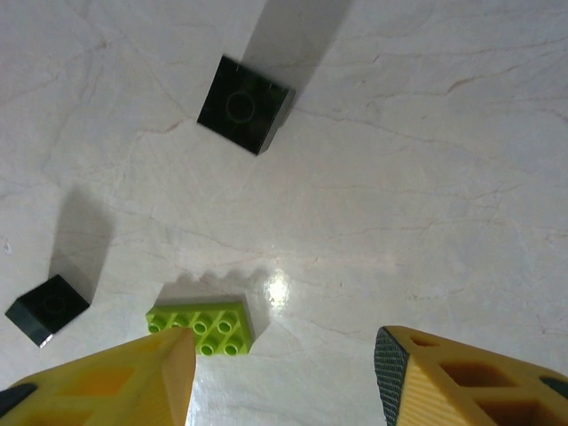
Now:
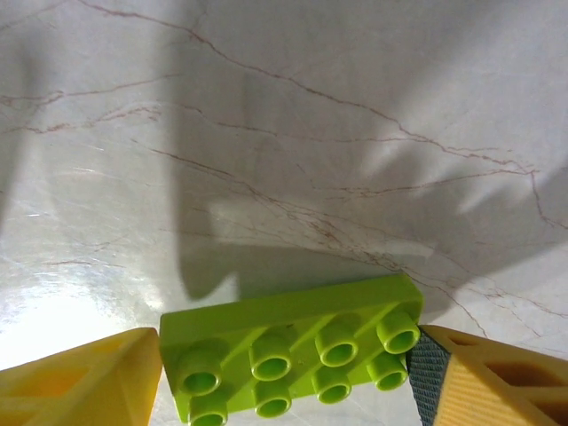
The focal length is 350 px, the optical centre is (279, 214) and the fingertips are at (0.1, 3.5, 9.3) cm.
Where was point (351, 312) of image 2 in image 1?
[205, 314]
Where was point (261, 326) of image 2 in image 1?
[174, 313]
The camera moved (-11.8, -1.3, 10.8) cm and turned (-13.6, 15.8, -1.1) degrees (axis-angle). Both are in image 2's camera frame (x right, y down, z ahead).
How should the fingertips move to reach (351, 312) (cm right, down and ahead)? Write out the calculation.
In image 1: (205, 314)
Lens distortion: small
With the camera's turn undone = (205, 314) rotated by (13.6, -15.8, 1.1) degrees = (99, 231)
Disparity in x = 99 − 351 = -252 px
Pixels from centre = 99 − 279 = -180 px
Depth = (focal length × move right − pixels from centre × move ahead) / disparity = (350 × (-11.8) − (-180) × 10.8) / (-252) = (-4130 − (-1944)) / (-252) = -2186 / (-252) = 8.7 cm
Right of the camera = (x − centre x) × depth / focal length = (351 − 279) × 8.7 / 350 = 1.8 cm
Down from the camera = (y − centre y) × depth / focal length = (312 − 214) × 8.7 / 350 = 2.4 cm
From the fingertips = (right, down, depth) − fingertips = (1.8, 2.4, 8.7) − (0.1, 3.5, 9.3) = (1.7, -1.1, -0.6) cm
Between the fingers? maybe
